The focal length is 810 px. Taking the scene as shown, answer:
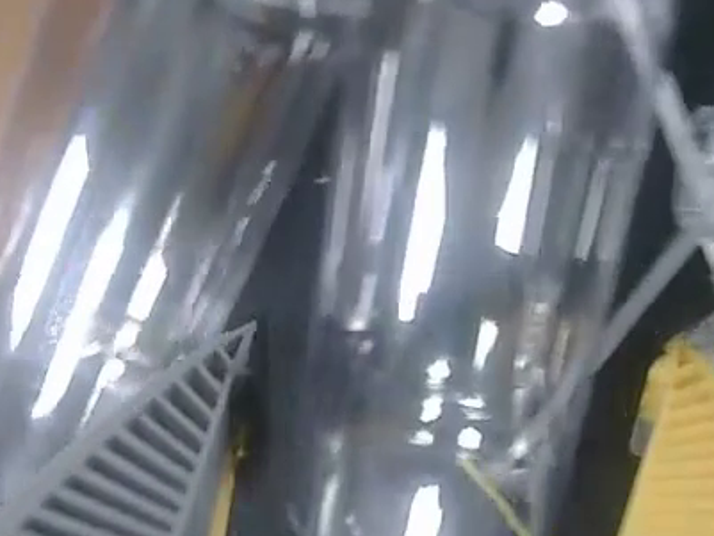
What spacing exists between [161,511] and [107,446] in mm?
11

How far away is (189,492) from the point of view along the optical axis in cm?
9.9

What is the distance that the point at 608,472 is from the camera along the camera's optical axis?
0.151 meters

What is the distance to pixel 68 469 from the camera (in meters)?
0.096

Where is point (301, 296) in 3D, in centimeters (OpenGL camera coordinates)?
(-1.1, -0.5, -15.6)

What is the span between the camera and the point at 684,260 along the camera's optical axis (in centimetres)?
14.1

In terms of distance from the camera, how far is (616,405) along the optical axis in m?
0.148

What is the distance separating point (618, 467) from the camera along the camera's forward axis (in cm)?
15.1

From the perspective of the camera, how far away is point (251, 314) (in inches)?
6.22

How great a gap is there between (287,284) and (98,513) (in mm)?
69

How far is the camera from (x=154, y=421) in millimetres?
107

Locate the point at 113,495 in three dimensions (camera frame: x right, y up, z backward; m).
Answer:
(-0.028, -0.027, -0.096)

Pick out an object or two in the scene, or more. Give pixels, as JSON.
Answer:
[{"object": "bare bottle", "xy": [460, 175]}]
